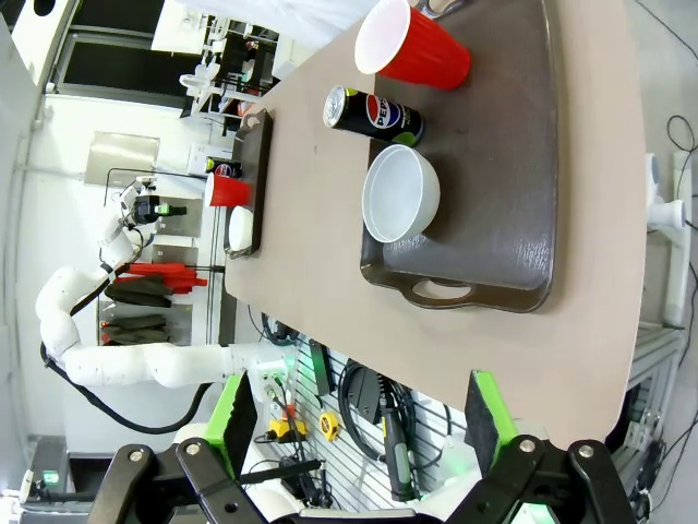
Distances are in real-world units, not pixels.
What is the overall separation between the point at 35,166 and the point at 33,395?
2.68 meters

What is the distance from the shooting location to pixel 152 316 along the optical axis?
4.24m

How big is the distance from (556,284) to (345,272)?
1.180 feet

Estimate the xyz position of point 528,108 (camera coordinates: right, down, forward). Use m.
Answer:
(0.178, -0.161, 0.346)

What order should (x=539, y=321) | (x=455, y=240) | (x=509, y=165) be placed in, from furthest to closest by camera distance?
(x=455, y=240), (x=509, y=165), (x=539, y=321)

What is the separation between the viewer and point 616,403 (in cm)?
26.2

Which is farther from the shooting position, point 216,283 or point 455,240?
point 216,283

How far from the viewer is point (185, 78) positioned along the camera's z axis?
9.008 feet

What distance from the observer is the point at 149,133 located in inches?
158.69

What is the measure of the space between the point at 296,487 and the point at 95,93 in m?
4.78

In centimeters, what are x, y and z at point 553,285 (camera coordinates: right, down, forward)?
(18.5, 1.4, 32.7)

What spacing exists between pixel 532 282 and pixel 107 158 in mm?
4717

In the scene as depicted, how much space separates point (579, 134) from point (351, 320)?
416 mm

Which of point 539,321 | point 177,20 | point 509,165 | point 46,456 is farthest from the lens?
point 46,456

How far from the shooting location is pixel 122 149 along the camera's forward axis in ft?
12.75

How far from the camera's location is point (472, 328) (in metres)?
0.41

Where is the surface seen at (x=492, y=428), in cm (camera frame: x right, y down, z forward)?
(4.6, 5.1, 11.4)

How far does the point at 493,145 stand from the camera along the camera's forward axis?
385mm

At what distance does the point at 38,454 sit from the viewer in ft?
11.70

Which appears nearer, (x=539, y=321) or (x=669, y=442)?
(x=539, y=321)

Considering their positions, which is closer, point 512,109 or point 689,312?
point 512,109

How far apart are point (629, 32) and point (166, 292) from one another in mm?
4659

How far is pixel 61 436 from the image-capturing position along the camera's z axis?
12.097 feet
